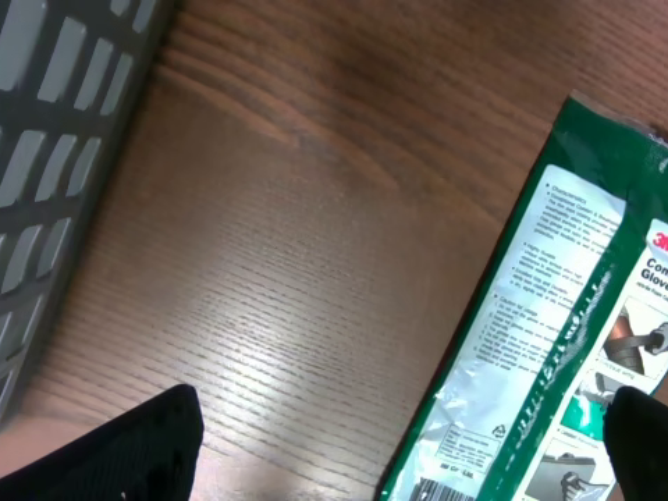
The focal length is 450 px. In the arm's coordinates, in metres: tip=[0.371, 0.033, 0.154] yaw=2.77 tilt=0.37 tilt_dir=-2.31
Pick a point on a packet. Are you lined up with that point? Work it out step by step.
Packet: at (629, 224)
Going straight down, the gripper lands at: (357, 279)
Gap right in the image ≈ 0.155 m
Gap up in the image ≈ 0.032 m
Image right, in the arm's axes = (cos(yaw), sin(yaw)) = (cos(2.77), sin(2.77)) = (-0.932, 0.363)
Image up, in the arm's axes = (-sin(yaw), cos(yaw)) = (-0.363, -0.932)
Move = gap right · image right + gap up · image up = 0.155 · (-0.932, 0.363) + 0.032 · (-0.363, -0.932) = (-0.156, 0.026) m
Target = tip + move = (0.371, 0.033) + (-0.156, 0.026) = (0.215, 0.059) m
Distance to move = √((-0.156)² + 0.026²) = 0.158 m
Lined up (within 0.02 m)? 0.158 ≥ 0.02, so no
